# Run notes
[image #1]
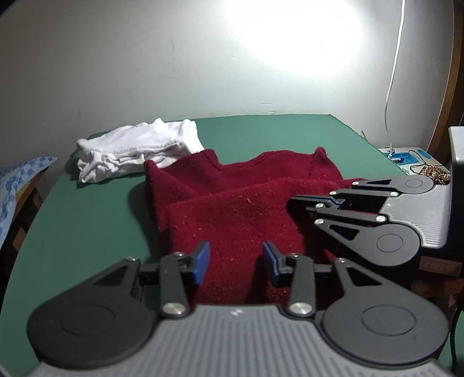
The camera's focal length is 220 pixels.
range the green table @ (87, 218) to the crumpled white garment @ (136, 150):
14.0 cm.
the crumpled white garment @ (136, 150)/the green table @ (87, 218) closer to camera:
The green table.
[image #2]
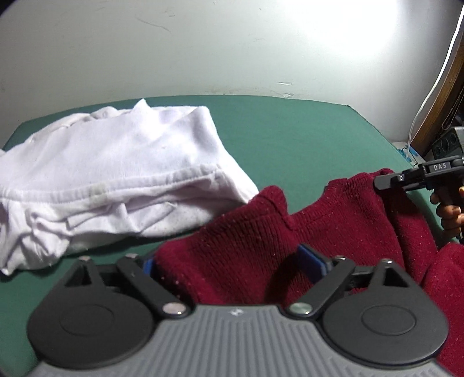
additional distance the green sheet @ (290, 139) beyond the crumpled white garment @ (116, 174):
17.2 cm.
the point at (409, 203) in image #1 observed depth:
12.7 cm.
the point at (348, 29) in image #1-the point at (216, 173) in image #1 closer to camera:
The point at (216, 173) in image #1.
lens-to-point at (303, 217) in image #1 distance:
19.3 cm.
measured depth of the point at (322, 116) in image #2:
41.2 cm.
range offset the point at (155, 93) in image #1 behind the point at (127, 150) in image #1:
17.3 cm.
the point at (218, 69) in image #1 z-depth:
51.3 cm.
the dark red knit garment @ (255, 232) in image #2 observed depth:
14.9 cm.
